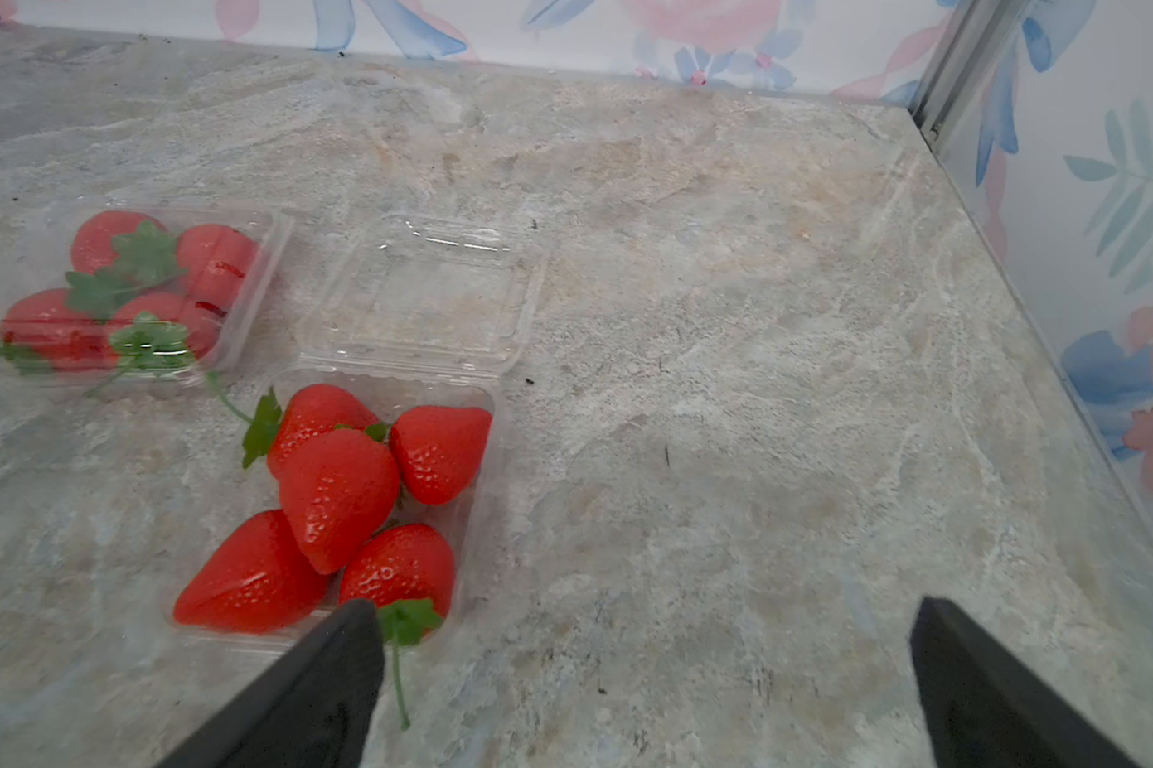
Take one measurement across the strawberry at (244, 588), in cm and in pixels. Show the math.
Actual span ≈ 3.2 cm
Edges: (217, 549), (273, 629)
Span in pixels = √((273 − 217)² + (629 − 549)²) = 98 px
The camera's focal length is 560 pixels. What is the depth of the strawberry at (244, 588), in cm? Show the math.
Distance from the camera = focal length × actual span ÷ span in pixels = 560 × 3.2 ÷ 98 = 18.3 cm
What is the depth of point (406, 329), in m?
0.30
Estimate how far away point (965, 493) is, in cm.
28.1
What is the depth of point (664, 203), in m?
0.38
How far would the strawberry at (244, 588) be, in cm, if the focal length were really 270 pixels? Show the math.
Distance from the camera = focal length × actual span ÷ span in pixels = 270 × 3.2 ÷ 98 = 8.8 cm
